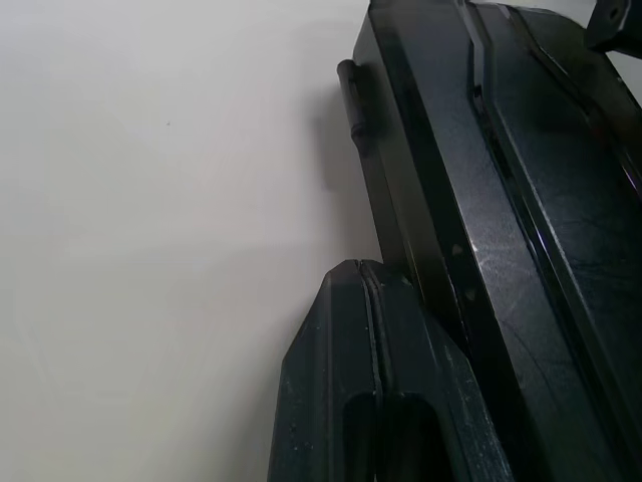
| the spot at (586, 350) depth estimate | 7 centimetres. |
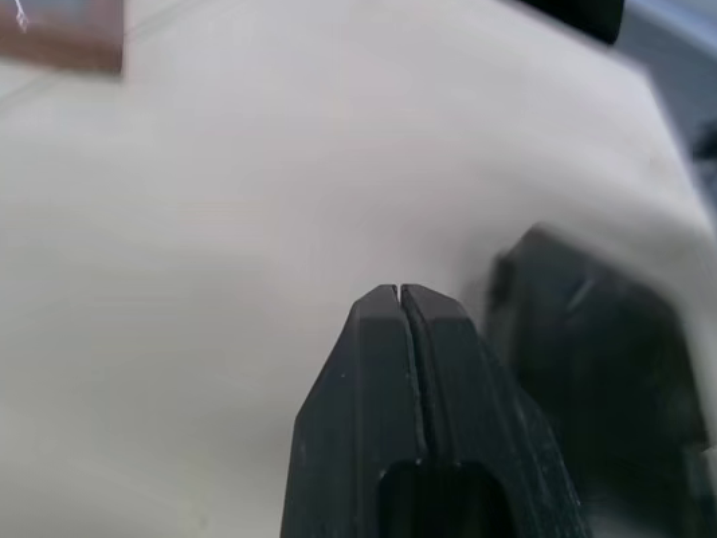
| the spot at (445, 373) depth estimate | 7 centimetres. |
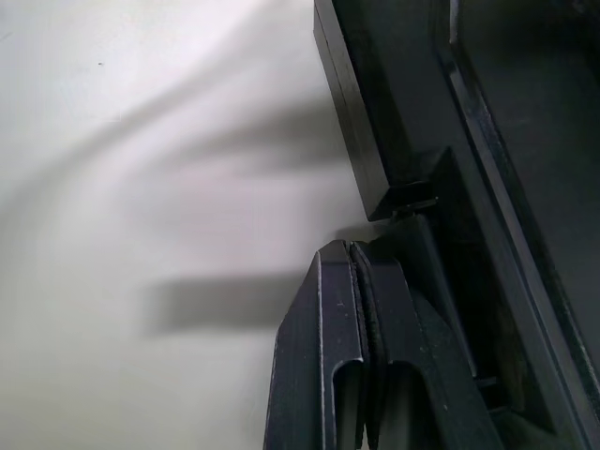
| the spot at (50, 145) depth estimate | 11 centimetres. |
